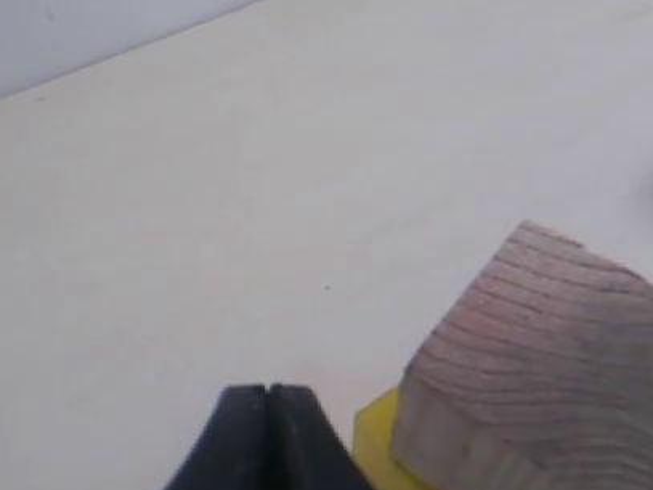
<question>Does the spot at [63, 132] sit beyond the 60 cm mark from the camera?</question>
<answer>Nope.</answer>
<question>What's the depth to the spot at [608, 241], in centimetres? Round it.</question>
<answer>Around 41 cm.</answer>
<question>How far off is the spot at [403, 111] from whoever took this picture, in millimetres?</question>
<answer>Around 468 mm.</answer>
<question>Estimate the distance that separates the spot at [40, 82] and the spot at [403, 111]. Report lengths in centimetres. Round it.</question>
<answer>Around 23 cm.</answer>
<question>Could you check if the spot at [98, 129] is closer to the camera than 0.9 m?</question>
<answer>Yep.</answer>
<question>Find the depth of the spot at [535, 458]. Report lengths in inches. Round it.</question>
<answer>Around 6 in.</answer>
